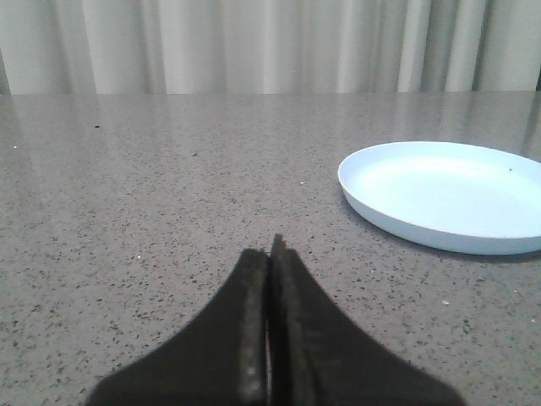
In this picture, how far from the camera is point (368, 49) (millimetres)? 730 mm.
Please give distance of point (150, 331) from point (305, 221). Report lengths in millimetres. 143 mm.
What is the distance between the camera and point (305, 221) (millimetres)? 315 mm.
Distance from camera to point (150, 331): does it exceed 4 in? Yes.
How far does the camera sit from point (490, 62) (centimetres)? 74.8 cm.
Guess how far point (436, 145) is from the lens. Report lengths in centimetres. 41.8 cm.
